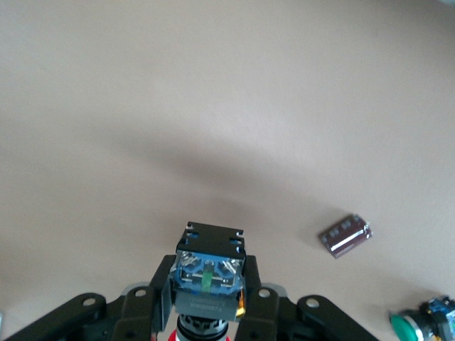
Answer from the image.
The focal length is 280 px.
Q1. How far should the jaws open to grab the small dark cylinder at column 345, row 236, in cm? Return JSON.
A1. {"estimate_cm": 3.3}

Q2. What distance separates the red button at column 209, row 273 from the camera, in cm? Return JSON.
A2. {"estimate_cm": 13.1}

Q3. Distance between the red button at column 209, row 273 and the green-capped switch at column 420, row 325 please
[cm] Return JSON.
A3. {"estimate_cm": 33.5}

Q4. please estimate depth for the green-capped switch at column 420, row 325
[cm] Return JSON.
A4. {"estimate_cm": 32.6}

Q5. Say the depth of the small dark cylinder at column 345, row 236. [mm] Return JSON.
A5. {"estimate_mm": 315}

